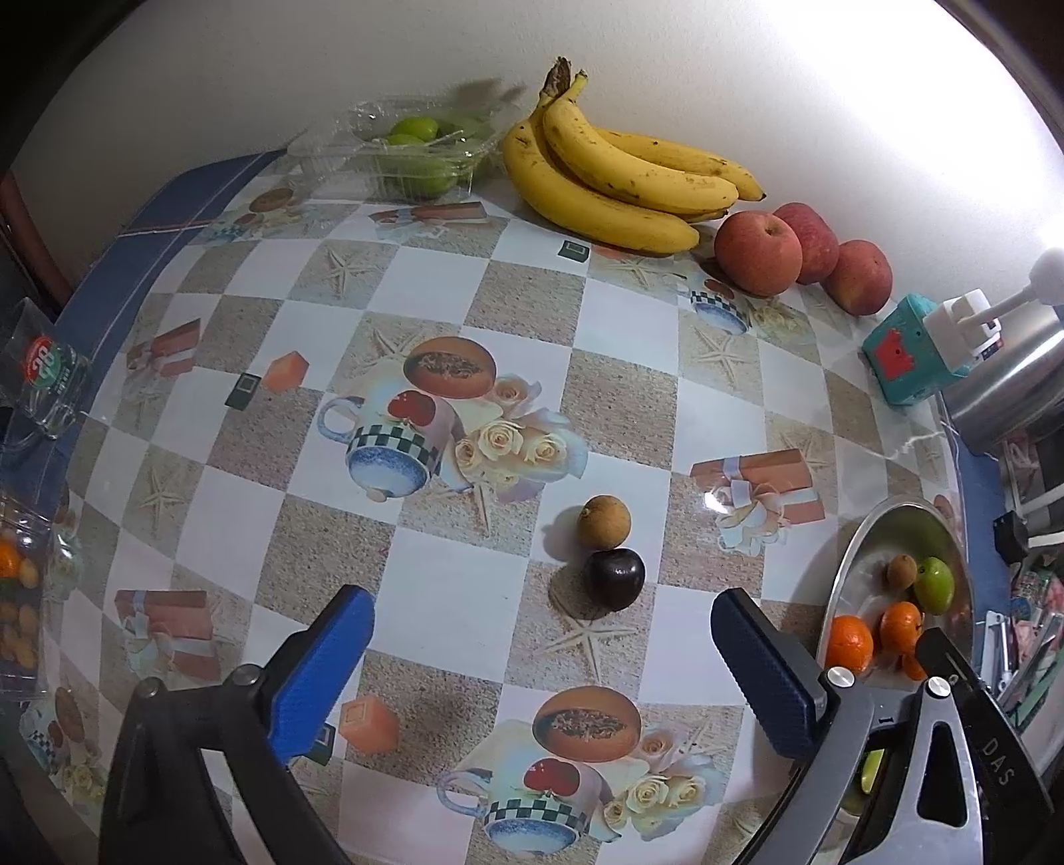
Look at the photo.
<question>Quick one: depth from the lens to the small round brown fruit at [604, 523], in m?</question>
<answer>0.182 m</answer>
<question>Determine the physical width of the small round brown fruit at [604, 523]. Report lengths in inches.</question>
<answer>1.0 in</answer>
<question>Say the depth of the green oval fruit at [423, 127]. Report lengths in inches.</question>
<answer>11.0 in</answer>
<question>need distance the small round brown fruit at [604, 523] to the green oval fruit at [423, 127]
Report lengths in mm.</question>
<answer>394 mm</answer>
